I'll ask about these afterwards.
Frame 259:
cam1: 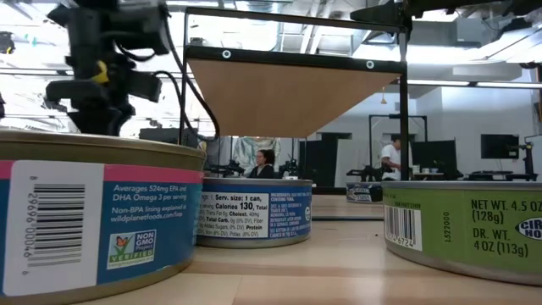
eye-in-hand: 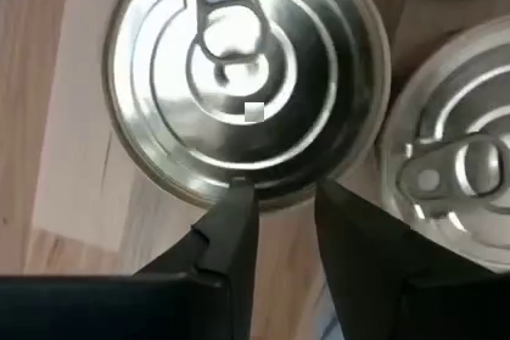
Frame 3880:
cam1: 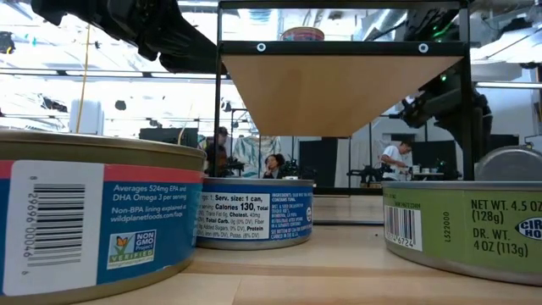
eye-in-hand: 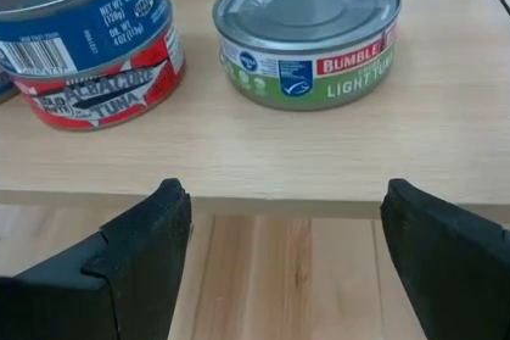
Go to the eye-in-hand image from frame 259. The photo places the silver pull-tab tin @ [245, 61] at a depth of 13 centimetres.
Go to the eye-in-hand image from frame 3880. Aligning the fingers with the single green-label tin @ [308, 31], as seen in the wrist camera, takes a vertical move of 4 centimetres up.
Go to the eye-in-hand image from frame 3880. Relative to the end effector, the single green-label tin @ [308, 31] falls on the right.
